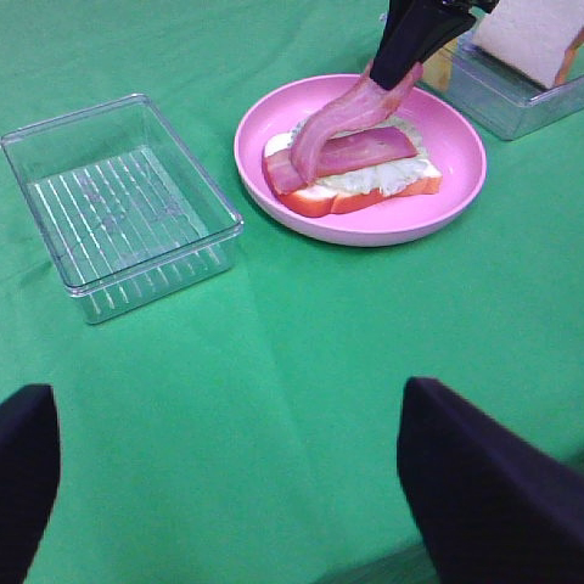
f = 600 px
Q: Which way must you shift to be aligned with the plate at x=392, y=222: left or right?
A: My answer: right.
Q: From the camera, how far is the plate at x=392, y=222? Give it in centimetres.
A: Looks like 49cm.
